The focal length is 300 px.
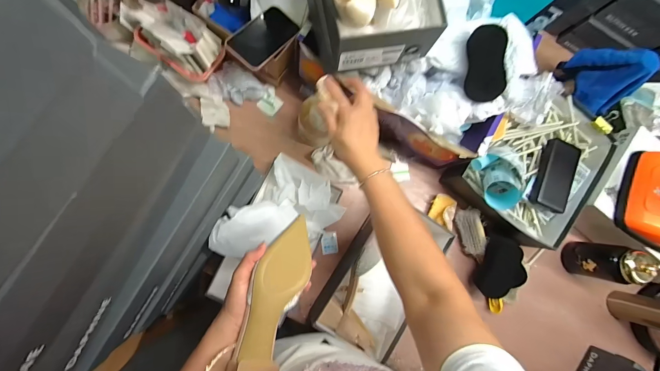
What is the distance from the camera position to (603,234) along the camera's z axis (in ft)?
2.151

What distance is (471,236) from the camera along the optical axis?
0.644 metres

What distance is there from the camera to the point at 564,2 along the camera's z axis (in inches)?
19.73

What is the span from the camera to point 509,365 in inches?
10.74

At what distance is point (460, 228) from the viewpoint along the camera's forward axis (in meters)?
0.662

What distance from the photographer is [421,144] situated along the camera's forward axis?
62.2 centimetres

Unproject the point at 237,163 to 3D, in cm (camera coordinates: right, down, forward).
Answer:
(-14.1, -3.4, 45.2)

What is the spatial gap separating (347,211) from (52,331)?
0.502m

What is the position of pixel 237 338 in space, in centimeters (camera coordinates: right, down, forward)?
(-12.1, 20.1, 38.9)

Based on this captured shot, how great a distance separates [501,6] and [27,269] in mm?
729

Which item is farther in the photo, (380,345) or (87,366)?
(380,345)

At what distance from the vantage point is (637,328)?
2.294 feet

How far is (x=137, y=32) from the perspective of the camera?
586 mm

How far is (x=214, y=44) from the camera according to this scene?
577mm

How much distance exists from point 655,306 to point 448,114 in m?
0.672

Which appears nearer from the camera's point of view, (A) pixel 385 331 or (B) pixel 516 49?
(B) pixel 516 49

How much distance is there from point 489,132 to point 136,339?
0.881 m

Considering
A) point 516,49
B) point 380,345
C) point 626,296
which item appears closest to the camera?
point 516,49

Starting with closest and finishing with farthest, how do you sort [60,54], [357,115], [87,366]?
[60,54] → [87,366] → [357,115]

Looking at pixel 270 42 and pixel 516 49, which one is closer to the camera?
pixel 516 49

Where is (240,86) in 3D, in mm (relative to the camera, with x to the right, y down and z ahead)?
(-187, -209, 620)

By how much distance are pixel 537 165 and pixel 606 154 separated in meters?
0.151

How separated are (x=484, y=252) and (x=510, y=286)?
0.079 meters
